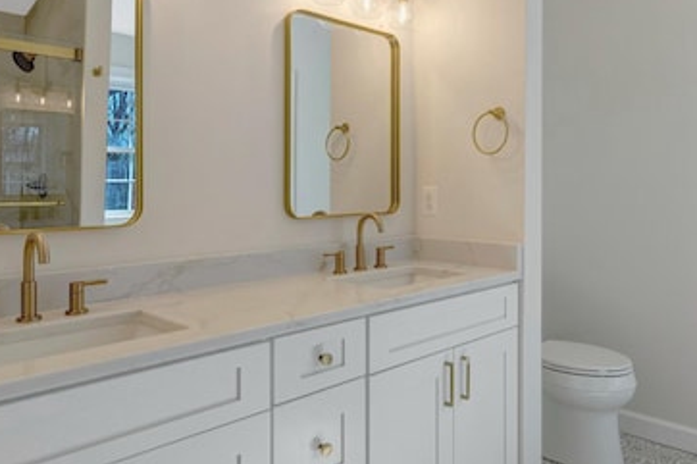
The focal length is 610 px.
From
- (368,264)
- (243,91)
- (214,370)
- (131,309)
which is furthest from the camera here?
(368,264)

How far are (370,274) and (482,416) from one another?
2.05ft

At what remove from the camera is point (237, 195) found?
2027 millimetres

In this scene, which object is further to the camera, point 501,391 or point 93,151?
point 501,391

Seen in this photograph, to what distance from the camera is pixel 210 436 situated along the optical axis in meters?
1.37

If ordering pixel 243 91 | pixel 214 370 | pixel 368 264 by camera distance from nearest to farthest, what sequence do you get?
pixel 214 370 < pixel 243 91 < pixel 368 264

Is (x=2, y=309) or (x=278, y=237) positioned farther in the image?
(x=278, y=237)

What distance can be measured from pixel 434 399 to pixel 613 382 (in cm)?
100

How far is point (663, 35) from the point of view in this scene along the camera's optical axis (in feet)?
8.55

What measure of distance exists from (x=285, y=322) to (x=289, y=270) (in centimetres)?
68

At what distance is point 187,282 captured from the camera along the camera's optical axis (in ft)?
6.25

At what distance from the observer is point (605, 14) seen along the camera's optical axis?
2.79m

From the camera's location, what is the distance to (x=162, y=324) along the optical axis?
60.8 inches

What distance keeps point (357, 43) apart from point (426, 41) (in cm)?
34

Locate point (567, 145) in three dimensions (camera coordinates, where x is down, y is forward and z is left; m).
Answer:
(-0.44, 2.99, -1.12)

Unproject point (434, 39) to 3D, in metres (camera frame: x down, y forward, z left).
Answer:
(-0.80, 2.46, -0.36)

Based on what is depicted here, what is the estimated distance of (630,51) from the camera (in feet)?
8.92

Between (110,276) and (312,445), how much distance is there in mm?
712

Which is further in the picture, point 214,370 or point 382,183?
point 382,183

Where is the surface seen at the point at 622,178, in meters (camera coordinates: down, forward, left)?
(-0.26, 2.79, -1.33)

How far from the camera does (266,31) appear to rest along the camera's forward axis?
205 centimetres

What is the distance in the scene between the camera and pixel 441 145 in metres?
2.46

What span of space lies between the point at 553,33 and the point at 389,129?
3.94 ft
